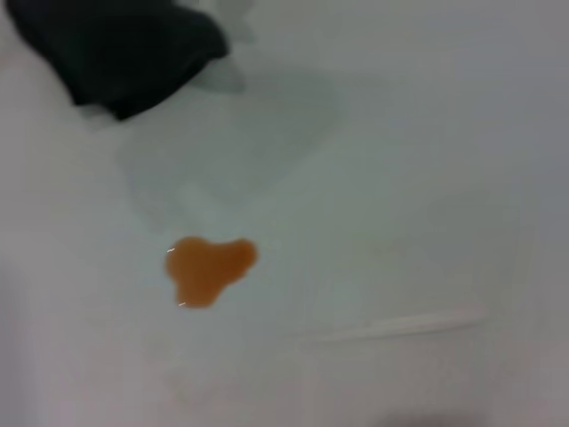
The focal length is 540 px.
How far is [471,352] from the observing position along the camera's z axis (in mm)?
263

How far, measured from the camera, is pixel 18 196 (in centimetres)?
27.1

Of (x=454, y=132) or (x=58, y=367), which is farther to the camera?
(x=454, y=132)

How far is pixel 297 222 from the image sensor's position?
28.0 cm

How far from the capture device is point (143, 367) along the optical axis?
24.5 centimetres

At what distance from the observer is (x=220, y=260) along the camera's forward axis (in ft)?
0.88

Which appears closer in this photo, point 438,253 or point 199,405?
point 199,405

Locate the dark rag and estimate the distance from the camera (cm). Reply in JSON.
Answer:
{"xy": [116, 44], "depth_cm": 28.8}

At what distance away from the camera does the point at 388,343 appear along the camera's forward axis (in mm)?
261

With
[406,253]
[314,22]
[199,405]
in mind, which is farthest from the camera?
[314,22]

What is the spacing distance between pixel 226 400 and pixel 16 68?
0.21 metres

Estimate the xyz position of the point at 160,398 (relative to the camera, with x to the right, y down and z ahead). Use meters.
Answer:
(-0.057, 0.081, 0.240)

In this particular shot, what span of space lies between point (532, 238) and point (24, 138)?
0.27 metres

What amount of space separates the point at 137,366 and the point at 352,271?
0.366 ft

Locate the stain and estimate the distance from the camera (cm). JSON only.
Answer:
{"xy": [209, 267], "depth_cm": 26.6}

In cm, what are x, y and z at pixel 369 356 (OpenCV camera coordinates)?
(3.8, 6.7, 25.7)

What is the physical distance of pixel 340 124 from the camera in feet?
1.01

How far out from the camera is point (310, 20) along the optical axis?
33.4 centimetres

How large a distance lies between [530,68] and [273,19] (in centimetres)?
16.1
